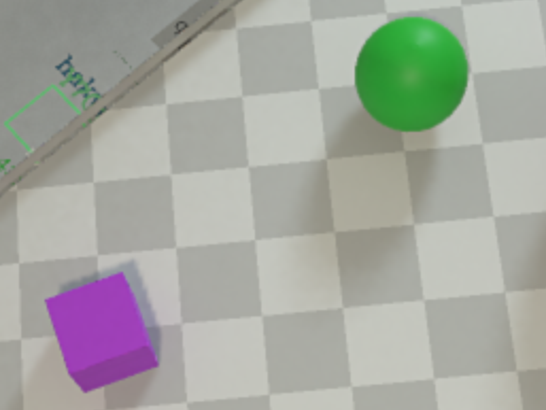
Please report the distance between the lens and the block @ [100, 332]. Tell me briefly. Depth: 42.0 cm.
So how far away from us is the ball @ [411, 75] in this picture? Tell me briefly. 44.0 cm, roughly.
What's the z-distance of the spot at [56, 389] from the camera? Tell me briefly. I'd say 44.3 cm.
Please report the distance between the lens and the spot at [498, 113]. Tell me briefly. The depth is 47.7 cm.
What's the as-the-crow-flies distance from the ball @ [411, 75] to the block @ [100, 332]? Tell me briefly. Around 14.4 cm.
